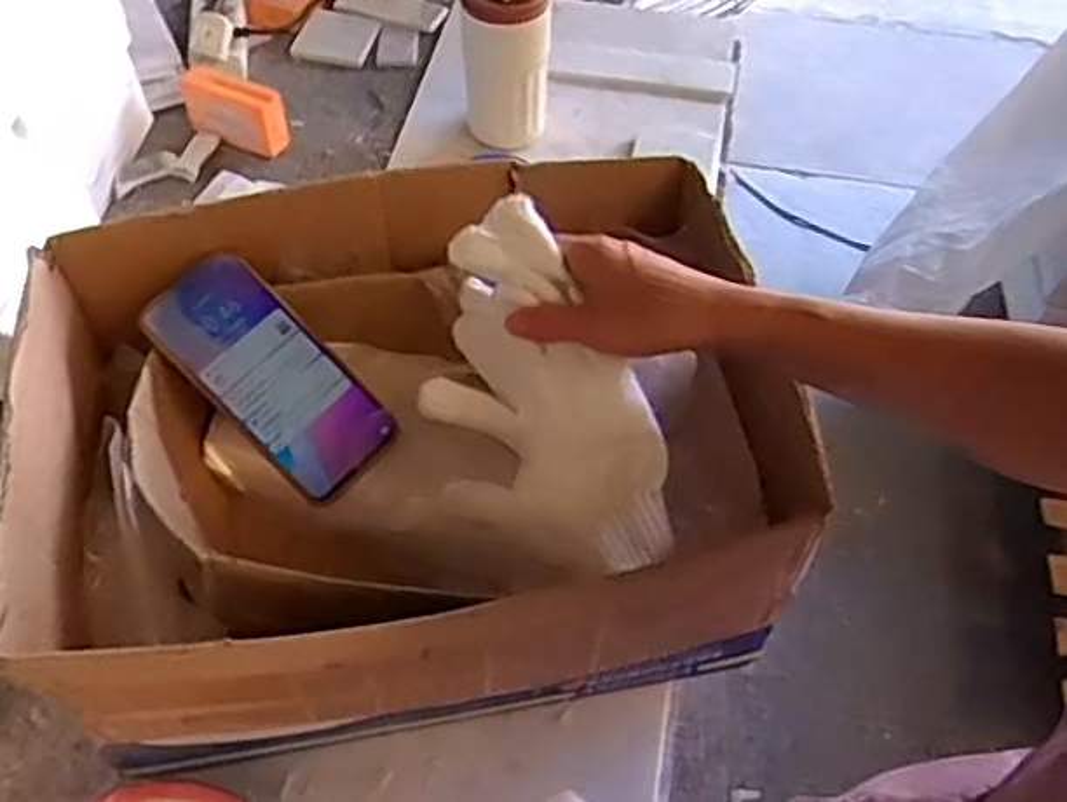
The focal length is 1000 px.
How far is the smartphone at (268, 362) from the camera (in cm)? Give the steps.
Edge pixels: (177, 279), (362, 469)
Real size across the view ≈ 16.9 cm
Size in the image = sqrt((362 - 177)^2 + (469 - 279)^2) = 265 px
Depth = focal length * real size / size in the image = 1000 * 16.9 / 265 = 63.8 cm
